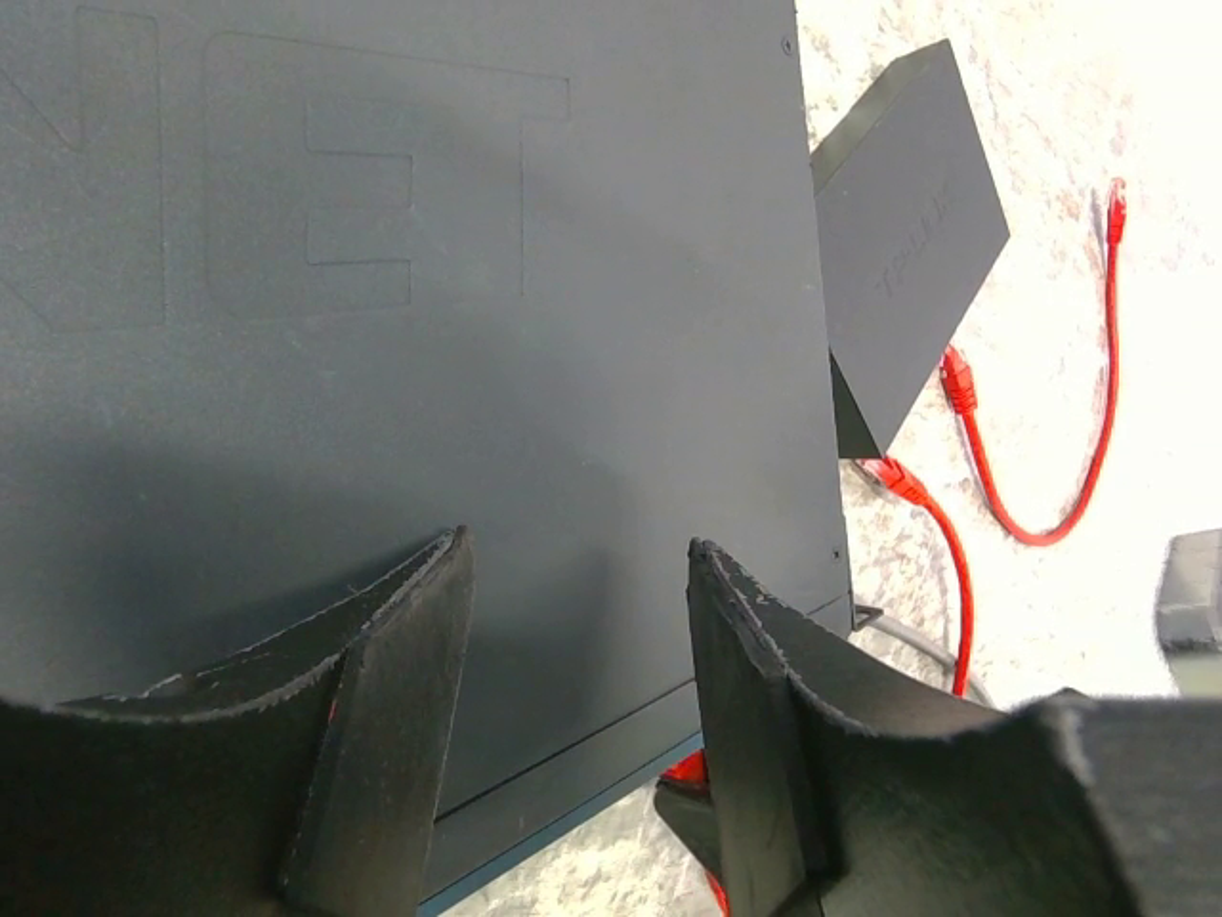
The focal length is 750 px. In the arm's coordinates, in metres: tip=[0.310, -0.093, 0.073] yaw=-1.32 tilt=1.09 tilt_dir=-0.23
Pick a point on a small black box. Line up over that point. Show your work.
Small black box: pixel (913, 230)
Going straight down, the gripper lands at: (525, 545)
Gap right in the picture ≈ 0.195 m
Gap up in the picture ≈ 0.116 m
Picture right, in the arm's axes = (cos(yaw), sin(yaw)) = (cos(-1.32), sin(-1.32)) = (0.248, -0.969)
Picture up, in the arm's axes = (-sin(yaw), cos(yaw)) = (0.969, 0.248)
Move = gap right · picture right + gap up · picture up = 0.195 · (0.248, -0.969) + 0.116 · (0.969, 0.248) = (0.161, -0.160) m
Target = tip + move = (0.310, -0.093) + (0.161, -0.160) = (0.471, -0.253) m
Length of the move = √(0.161² + (-0.160)²) = 0.227 m
Lined up already (within 0.02 m)? 0.227 ≥ 0.02, so no
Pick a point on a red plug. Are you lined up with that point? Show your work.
Red plug: pixel (957, 373)
Going straight down, the gripper lands at: (525, 545)
Gap right in the picture ≈ 0.274 m
Gap up in the picture ≈ 0.068 m
Picture right, in the arm's axes = (cos(yaw), sin(yaw)) = (cos(-1.32), sin(-1.32)) = (0.248, -0.969)
Picture up, in the arm's axes = (-sin(yaw), cos(yaw)) = (0.969, 0.248)
Move = gap right · picture right + gap up · picture up = 0.274 · (0.248, -0.969) + 0.068 · (0.969, 0.248) = (0.134, -0.249) m
Target = tip + move = (0.310, -0.093) + (0.134, -0.249) = (0.444, -0.342) m
Length of the move = √(0.134² + (-0.249)²) = 0.283 m
Lined up (within 0.02 m)? 0.283 ≥ 0.02, so no
